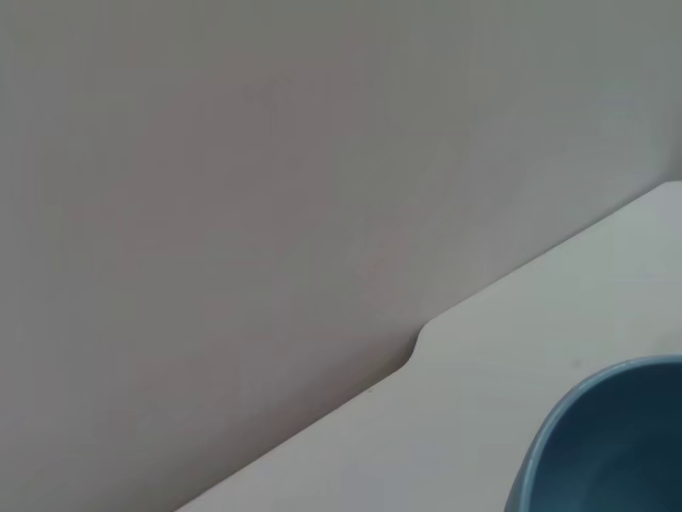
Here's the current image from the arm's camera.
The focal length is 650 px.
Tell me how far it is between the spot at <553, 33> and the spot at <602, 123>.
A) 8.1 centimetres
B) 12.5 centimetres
B) 12.5 centimetres
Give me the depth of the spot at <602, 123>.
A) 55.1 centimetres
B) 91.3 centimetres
A) 55.1 centimetres
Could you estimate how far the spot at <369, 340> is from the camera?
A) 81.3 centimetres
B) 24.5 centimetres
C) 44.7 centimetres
C) 44.7 centimetres
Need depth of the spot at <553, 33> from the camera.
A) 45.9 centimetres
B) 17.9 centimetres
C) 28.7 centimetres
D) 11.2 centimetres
A) 45.9 centimetres
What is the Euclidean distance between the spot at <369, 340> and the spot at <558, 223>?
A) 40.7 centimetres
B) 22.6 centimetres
B) 22.6 centimetres
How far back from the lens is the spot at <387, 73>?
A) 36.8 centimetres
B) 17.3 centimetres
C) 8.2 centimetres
A) 36.8 centimetres
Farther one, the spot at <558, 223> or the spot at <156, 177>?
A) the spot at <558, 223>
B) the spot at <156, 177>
A) the spot at <558, 223>
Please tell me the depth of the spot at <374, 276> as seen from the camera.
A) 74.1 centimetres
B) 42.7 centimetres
B) 42.7 centimetres
